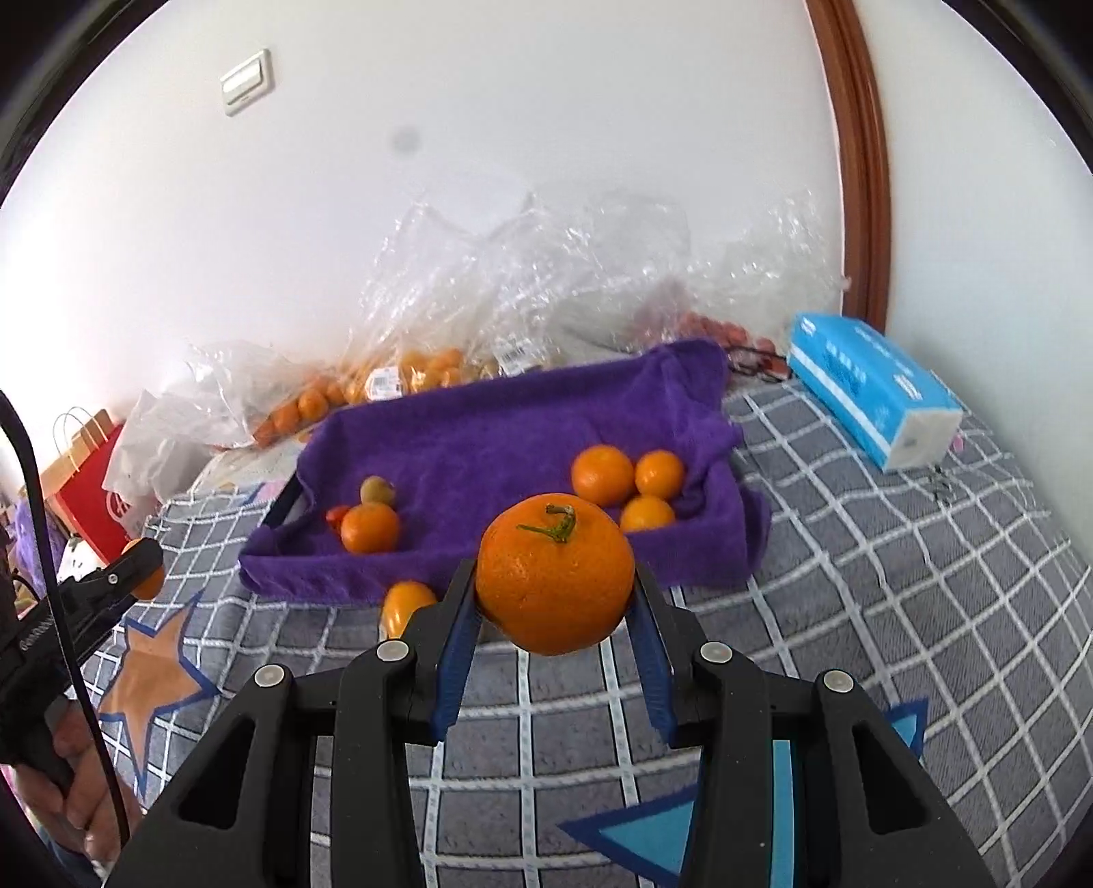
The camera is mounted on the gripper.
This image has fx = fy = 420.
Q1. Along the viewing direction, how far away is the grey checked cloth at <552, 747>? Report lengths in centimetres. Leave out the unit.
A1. 15.4

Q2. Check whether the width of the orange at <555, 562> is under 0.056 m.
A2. yes

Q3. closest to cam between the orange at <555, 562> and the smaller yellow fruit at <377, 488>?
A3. orange

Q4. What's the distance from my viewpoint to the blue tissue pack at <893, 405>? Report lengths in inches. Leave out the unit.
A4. 8.3

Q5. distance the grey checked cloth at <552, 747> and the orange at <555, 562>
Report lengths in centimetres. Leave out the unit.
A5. 11.7

